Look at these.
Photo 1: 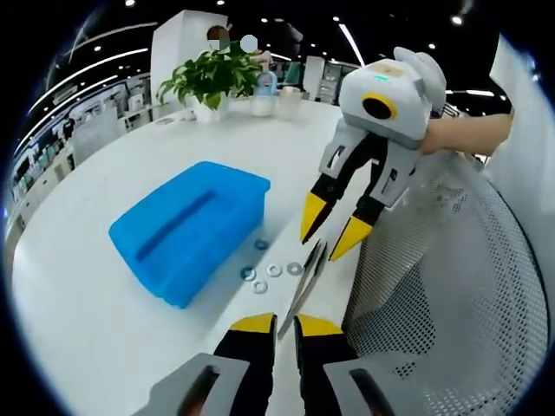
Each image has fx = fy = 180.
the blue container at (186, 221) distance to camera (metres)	0.22
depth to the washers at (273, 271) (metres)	0.19
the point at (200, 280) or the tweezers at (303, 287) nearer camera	point at (200, 280)
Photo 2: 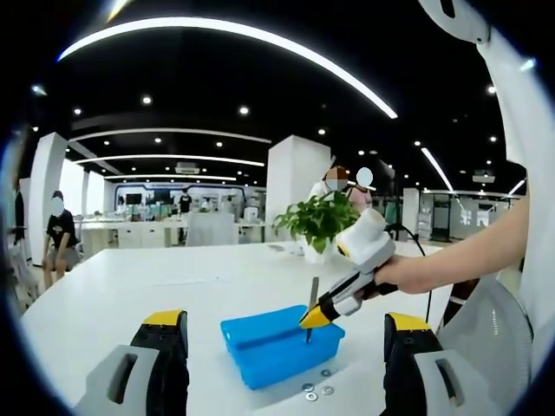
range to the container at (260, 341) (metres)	0.28
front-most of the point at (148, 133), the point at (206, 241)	point at (206, 241)
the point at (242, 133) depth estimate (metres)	3.26
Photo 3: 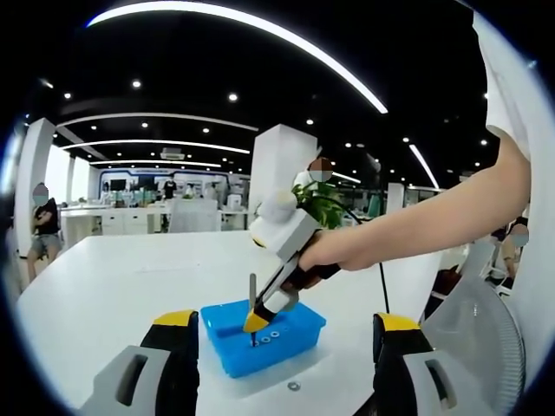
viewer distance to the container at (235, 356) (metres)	0.17
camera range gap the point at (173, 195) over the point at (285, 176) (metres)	0.99
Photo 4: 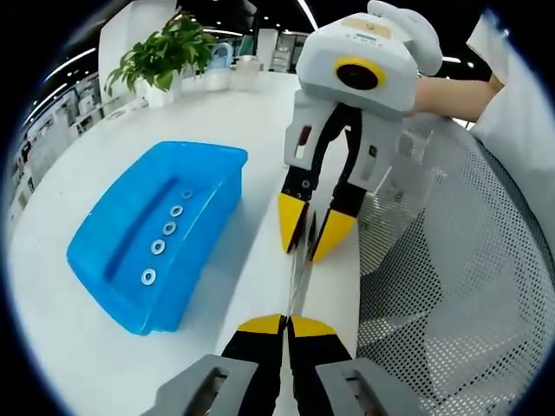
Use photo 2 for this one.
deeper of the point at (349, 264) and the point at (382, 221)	point at (349, 264)
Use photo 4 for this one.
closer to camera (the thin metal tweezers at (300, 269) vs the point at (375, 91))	point at (375, 91)
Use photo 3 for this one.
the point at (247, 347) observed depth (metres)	0.24
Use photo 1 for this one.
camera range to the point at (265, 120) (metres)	0.62
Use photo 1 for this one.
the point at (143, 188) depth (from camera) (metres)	0.27
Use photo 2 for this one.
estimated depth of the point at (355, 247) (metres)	0.24
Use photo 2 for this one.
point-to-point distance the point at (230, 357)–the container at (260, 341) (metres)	0.06
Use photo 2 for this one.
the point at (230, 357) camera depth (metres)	0.23
